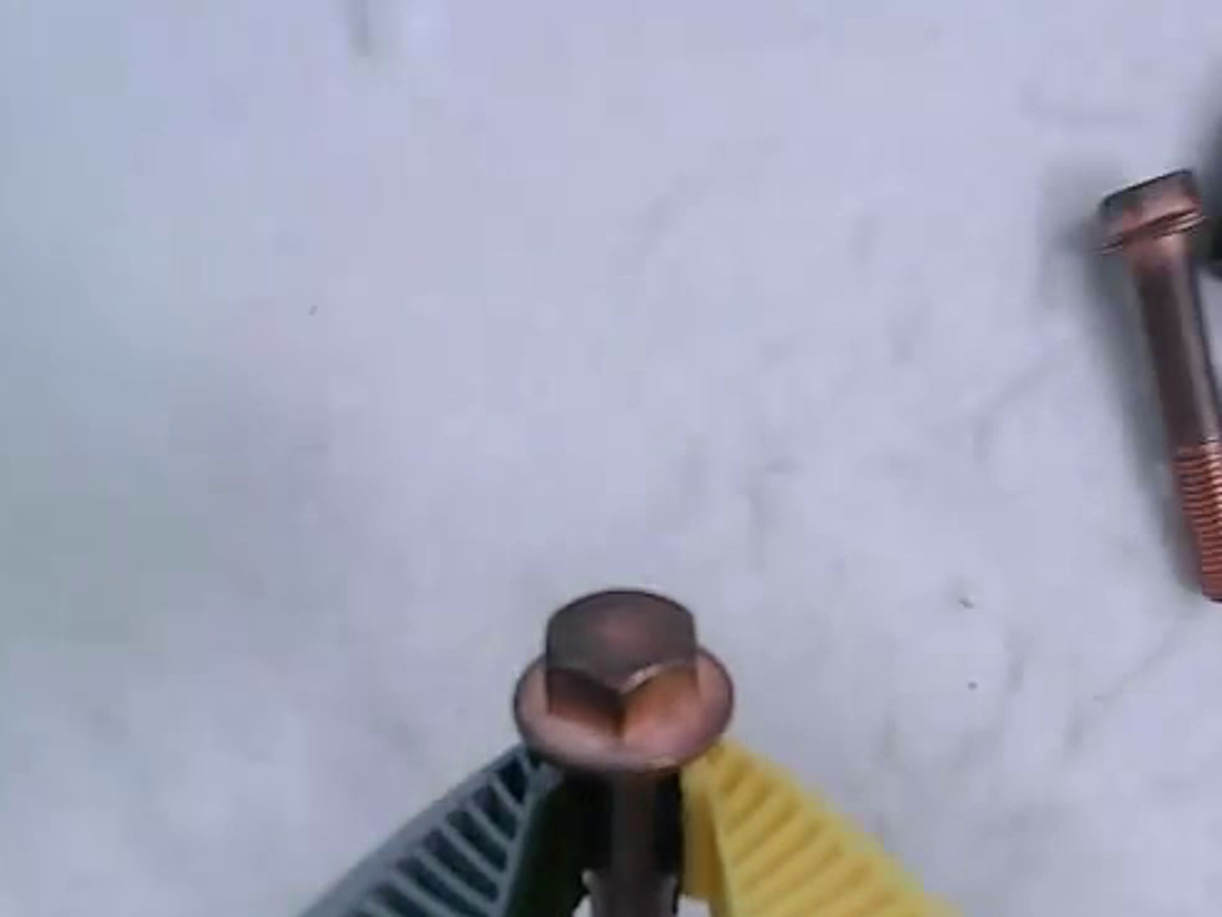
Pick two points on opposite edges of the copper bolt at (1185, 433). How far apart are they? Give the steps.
Physical span ≈ 7.4 cm
Edges: (1147, 181), (1211, 596)
Span in the image = √((1211 − 1147)² + (596 − 181)²) = 420 px
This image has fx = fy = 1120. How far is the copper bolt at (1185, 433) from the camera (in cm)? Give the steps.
Depth = focal length × physical span / span in the image = 1120 × 7.4 / 420 = 19.7 cm
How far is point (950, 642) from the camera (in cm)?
20.3
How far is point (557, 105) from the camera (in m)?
0.199
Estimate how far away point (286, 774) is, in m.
0.204
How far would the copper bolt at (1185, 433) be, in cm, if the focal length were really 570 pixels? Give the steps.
Depth = focal length × physical span / span in the image = 570 × 7.4 / 420 = 10.0 cm
